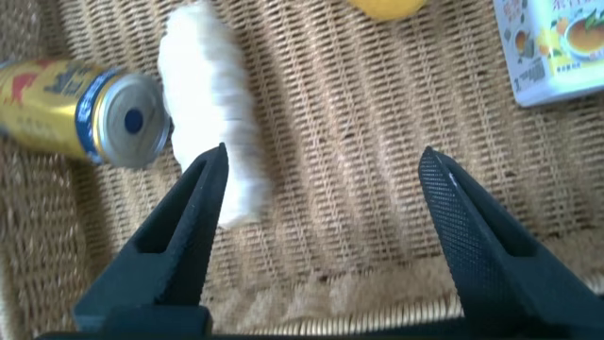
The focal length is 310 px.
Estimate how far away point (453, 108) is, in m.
0.205
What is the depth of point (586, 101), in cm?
19.2
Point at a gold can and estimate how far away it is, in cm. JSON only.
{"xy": [82, 111], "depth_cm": 17.7}
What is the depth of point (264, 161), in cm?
21.4
